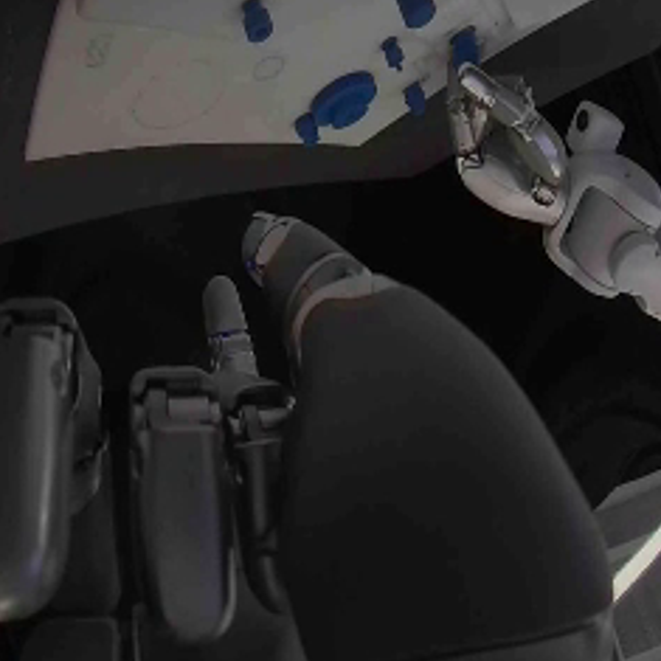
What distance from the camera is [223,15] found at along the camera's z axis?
14.9 centimetres

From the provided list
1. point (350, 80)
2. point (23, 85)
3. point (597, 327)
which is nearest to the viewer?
point (23, 85)

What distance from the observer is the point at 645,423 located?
100.5cm

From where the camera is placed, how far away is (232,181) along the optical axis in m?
0.405

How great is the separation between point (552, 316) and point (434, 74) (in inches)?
32.75

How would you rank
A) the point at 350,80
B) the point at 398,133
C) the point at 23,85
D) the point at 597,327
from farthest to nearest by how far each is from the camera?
the point at 597,327 > the point at 398,133 > the point at 350,80 > the point at 23,85

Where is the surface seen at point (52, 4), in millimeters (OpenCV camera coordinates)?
(-117, -111, 110)

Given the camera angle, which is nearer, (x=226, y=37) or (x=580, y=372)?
(x=226, y=37)

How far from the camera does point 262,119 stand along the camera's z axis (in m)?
0.298

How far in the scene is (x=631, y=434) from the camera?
101.1cm

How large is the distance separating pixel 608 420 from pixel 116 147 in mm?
1341

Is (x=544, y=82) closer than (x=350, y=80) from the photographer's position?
No

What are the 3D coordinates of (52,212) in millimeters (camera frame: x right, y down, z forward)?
(-227, -78, 252)

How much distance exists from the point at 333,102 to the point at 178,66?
14.8 centimetres

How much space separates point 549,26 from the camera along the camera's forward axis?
0.318 m

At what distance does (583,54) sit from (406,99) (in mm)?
335

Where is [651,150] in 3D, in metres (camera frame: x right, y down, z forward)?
(1.080, -0.487, 0.944)

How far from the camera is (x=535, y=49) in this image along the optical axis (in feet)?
1.215

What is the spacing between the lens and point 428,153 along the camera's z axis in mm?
713

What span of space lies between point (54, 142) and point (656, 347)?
1465 mm

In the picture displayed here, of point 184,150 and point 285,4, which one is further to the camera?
point 184,150

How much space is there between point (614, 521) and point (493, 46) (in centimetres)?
269.8

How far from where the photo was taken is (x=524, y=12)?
0.871ft
